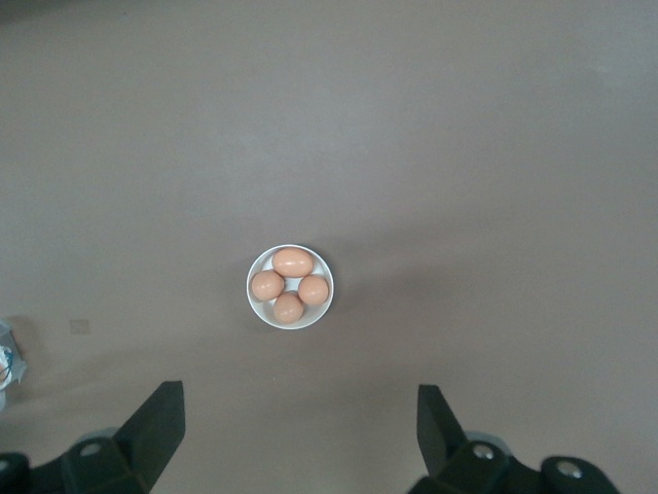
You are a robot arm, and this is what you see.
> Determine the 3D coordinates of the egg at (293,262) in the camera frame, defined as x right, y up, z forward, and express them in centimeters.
(-5.2, -1.9, 54.3)
